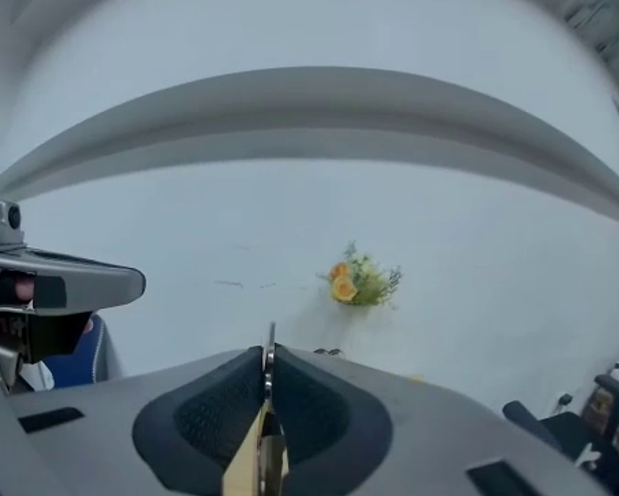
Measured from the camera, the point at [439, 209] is 558 mm away.
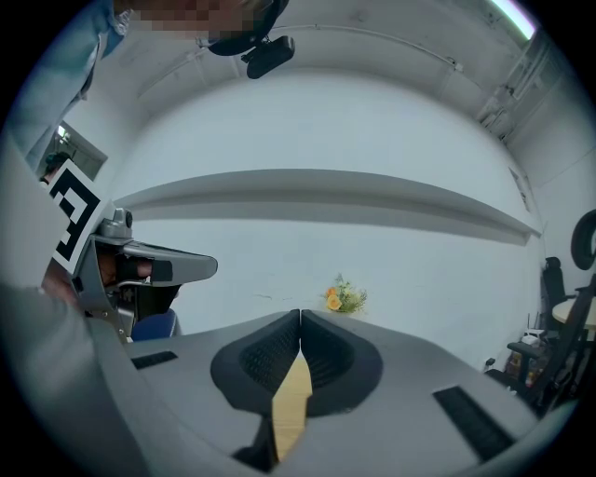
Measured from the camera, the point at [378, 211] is 639 mm away.
